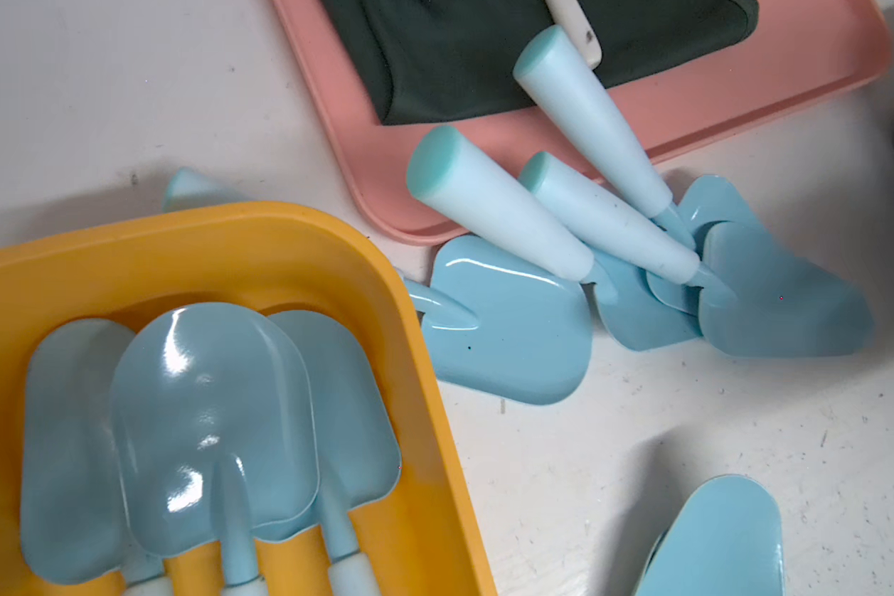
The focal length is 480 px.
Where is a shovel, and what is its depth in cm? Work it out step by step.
Pixel: (210, 402)
Endpoints: (122, 478), (315, 449)
Apparent size = √((315 − 122)² + (478 − 449)²) = 195 px
Real size ≈ 6.7 cm
Distance from the camera = focal length × real size ÷ apparent size = 480 × 6.7 ÷ 195 = 16.5 cm
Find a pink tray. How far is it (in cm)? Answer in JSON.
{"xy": [817, 49], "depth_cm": 31.7}
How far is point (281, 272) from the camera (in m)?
0.19
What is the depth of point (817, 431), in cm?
26.7
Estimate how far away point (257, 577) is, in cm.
18.3
